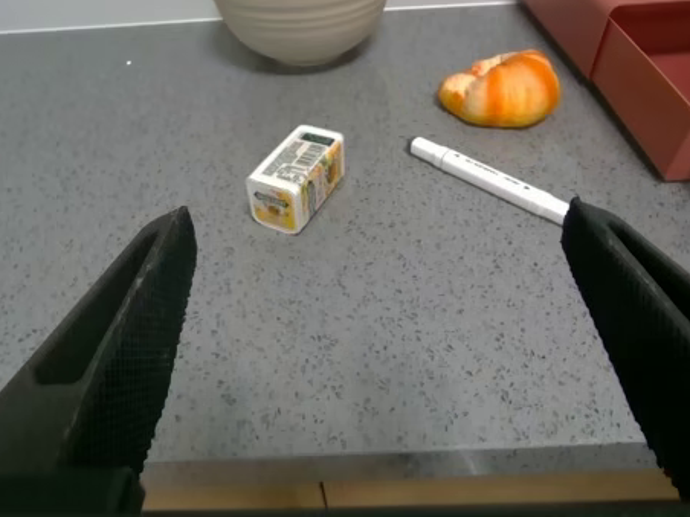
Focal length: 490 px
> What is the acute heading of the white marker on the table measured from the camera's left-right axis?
approx. 42 deg
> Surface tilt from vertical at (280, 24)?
approx. 14 deg
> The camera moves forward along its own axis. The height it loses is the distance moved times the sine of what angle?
approx. 48 deg
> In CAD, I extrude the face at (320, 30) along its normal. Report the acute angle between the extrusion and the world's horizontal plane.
approx. 16 deg
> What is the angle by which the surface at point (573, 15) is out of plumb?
approx. 1 deg
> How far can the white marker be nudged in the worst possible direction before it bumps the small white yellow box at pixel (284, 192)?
approx. 6cm
